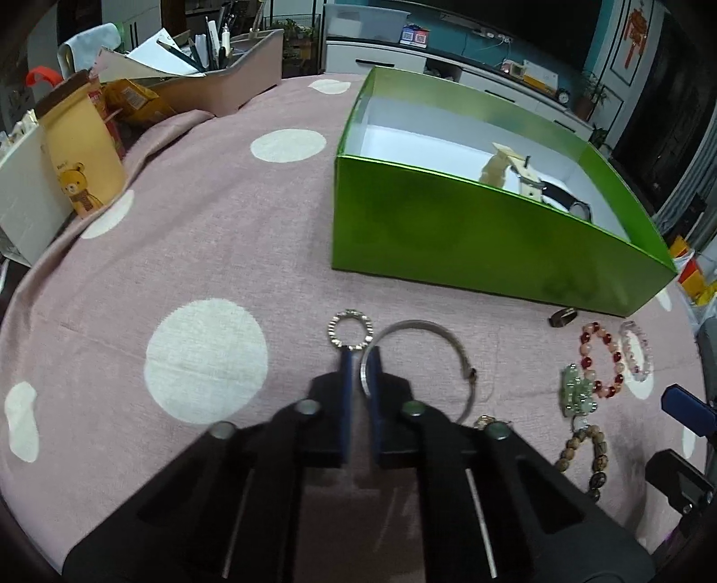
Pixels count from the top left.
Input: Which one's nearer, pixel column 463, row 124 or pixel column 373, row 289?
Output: pixel column 373, row 289
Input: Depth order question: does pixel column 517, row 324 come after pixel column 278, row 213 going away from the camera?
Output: No.
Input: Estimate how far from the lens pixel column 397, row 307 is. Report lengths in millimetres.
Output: 148
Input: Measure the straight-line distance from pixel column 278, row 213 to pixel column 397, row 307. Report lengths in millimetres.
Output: 101
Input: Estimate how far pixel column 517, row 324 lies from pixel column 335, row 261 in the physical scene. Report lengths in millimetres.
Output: 118
